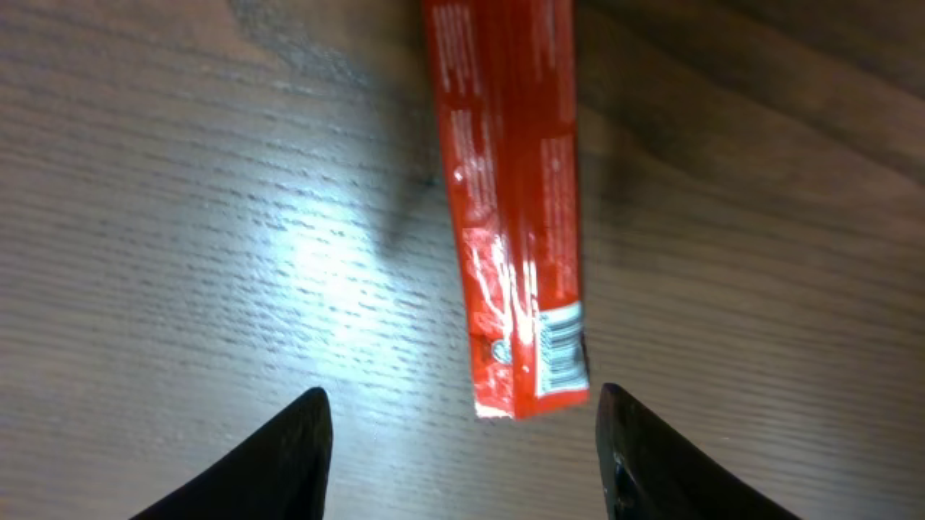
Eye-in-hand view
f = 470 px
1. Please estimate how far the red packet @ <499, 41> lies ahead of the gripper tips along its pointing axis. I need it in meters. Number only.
0.029
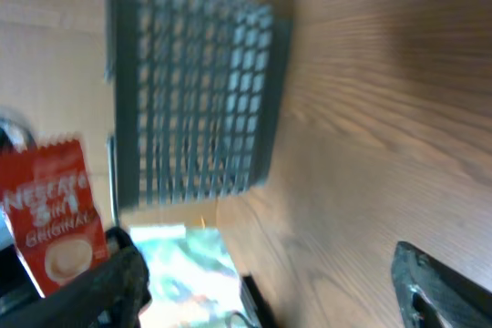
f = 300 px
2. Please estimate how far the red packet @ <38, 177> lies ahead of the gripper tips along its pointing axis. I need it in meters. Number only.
0.028
